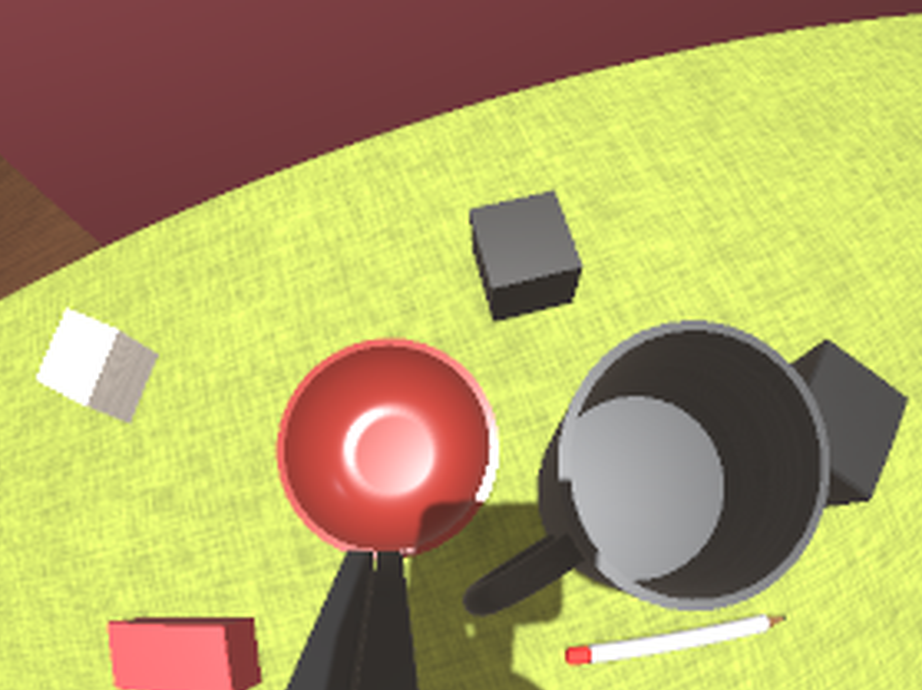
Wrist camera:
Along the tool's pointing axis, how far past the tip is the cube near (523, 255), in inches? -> roughly 4.7 inches
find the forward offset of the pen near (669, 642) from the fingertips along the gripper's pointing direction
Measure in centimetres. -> roughly 5.3 centimetres
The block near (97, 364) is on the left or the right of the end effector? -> left
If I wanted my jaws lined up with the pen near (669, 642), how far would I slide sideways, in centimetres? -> 10.1 centimetres to the right
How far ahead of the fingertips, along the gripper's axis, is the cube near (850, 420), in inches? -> roughly 2.4 inches
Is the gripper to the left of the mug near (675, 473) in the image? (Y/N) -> Y
